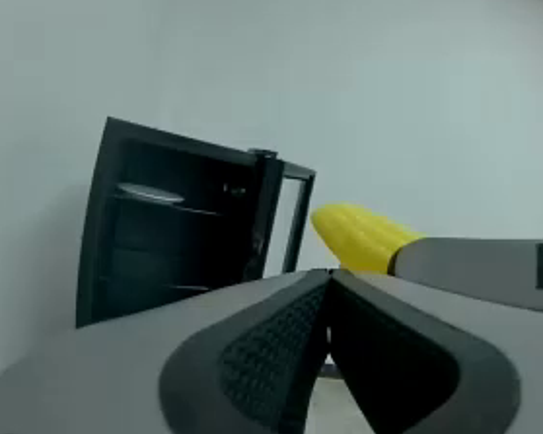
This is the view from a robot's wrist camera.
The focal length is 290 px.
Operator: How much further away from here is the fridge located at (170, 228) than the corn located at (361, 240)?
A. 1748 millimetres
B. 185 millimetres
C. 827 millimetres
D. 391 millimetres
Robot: C.
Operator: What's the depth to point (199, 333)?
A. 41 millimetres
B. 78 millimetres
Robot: B.
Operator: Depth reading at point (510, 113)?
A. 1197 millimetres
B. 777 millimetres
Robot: A.
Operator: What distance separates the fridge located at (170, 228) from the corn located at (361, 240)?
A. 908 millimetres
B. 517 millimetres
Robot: A.
